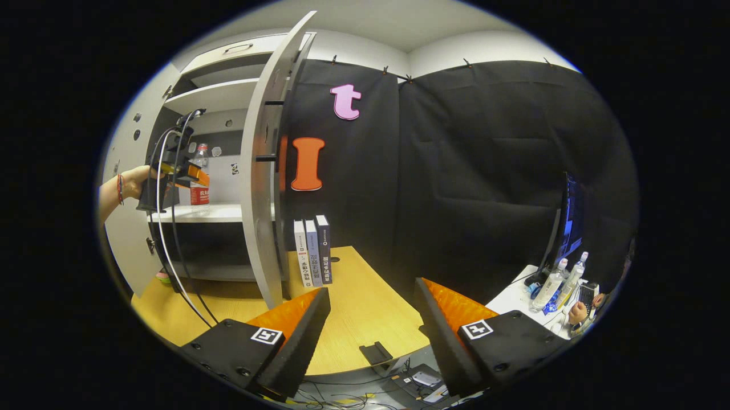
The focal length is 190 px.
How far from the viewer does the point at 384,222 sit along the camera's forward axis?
105.3 cm

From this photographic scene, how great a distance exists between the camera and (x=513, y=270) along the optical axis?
590mm

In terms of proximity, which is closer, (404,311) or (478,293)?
(404,311)

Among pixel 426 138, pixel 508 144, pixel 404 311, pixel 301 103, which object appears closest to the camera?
pixel 404 311

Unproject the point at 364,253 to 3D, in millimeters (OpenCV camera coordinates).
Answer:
(-7, 294, 1041)

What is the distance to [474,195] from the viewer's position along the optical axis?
0.743m

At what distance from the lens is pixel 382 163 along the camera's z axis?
977mm

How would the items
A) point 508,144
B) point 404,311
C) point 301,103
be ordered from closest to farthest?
point 404,311 → point 508,144 → point 301,103

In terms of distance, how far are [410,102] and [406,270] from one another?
1212mm

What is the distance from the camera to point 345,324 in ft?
1.344

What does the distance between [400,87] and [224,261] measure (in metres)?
1.434

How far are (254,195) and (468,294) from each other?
40.90 inches

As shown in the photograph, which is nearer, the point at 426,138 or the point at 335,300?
the point at 335,300

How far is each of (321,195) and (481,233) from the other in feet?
2.632

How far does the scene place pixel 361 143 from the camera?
2.962 feet

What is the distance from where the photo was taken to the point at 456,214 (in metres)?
0.816

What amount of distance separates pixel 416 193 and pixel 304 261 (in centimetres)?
71.3

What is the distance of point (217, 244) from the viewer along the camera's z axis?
551mm

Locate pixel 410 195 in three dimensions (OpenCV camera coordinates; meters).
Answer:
(0.257, -0.094, 1.007)

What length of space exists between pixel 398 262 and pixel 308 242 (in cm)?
73.7

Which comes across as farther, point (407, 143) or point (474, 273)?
point (407, 143)

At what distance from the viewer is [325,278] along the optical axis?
0.598 meters

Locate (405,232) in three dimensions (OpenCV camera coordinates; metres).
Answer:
(0.235, 0.157, 1.052)
